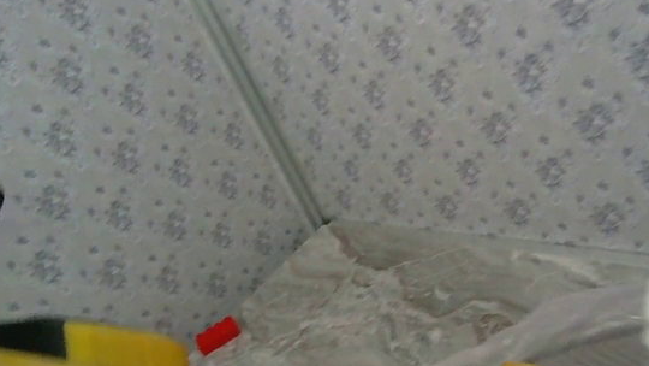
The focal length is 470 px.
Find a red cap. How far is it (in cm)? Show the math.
Location: (213, 337)
Edges: (198, 347), (236, 323)
Size in pixels = sqrt((236 - 198)^2 + (347 - 323)^2) = 45 px
Actual size: about 6.2 cm
Distance = focal length * actual size / size in pixels = 470 * 6.2 / 45 = 64.8 cm
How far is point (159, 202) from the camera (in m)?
0.735
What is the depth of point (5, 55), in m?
0.579
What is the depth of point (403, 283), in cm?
62.4
